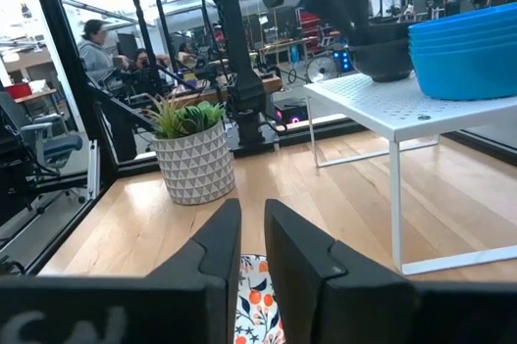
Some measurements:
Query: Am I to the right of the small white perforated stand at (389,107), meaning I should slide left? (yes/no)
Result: no
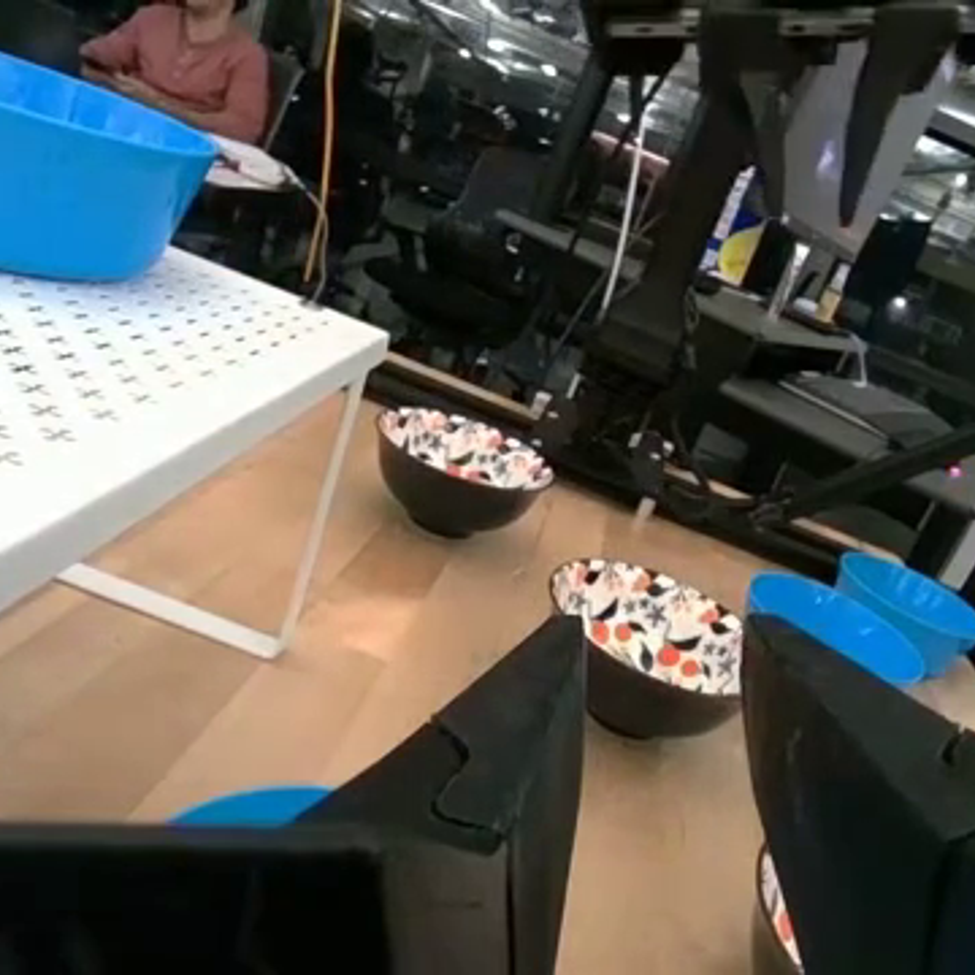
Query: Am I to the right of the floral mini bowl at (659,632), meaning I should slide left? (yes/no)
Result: no
